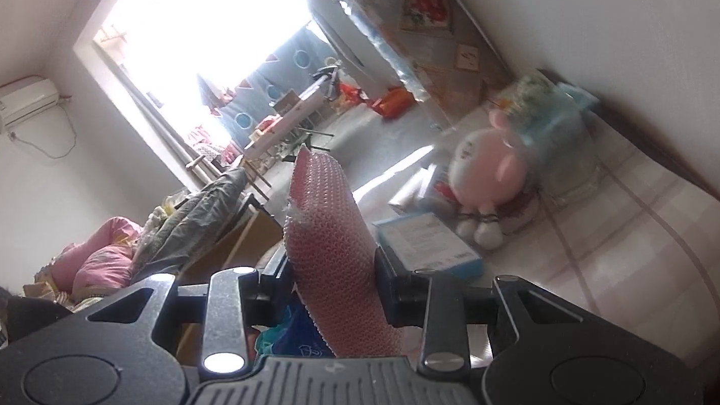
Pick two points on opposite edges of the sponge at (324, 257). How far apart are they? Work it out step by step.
Actual size ≈ 2.8 cm
Opposite edges: (293, 267), (374, 243)
Size in pixels = √((374 - 293)² + (267 - 243)²) = 84 px
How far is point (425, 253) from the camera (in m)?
0.333
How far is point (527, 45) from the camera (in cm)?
52.8
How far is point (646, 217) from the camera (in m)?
0.196
